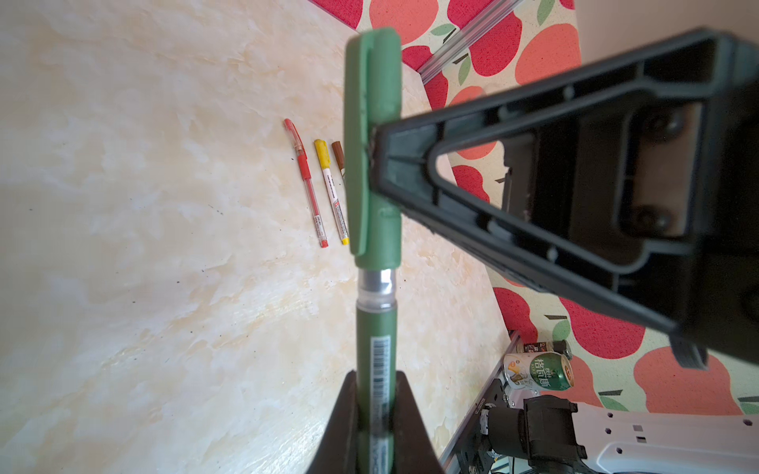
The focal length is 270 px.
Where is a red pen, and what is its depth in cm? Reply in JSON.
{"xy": [288, 122], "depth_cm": 33.9}
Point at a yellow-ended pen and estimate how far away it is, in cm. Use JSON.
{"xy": [322, 152], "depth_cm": 36.2}
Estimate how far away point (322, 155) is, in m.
0.361
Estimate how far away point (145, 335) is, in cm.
19.1
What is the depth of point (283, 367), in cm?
25.2
